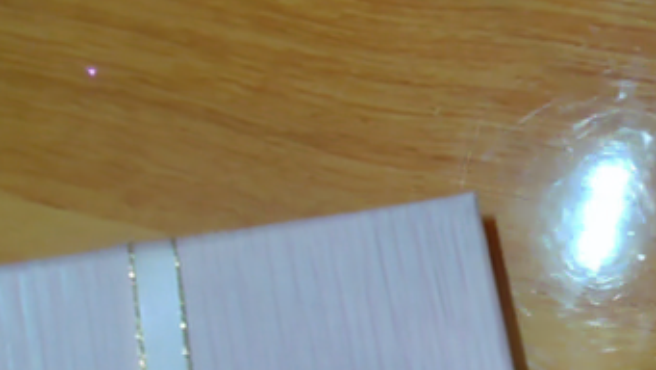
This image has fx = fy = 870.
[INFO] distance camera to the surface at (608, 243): 23cm.
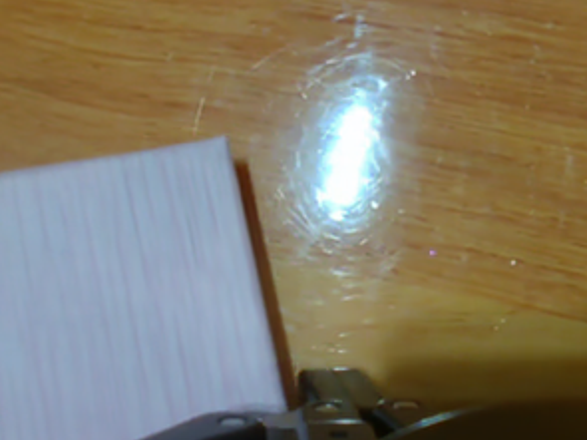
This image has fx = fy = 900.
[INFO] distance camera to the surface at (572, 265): 23cm.
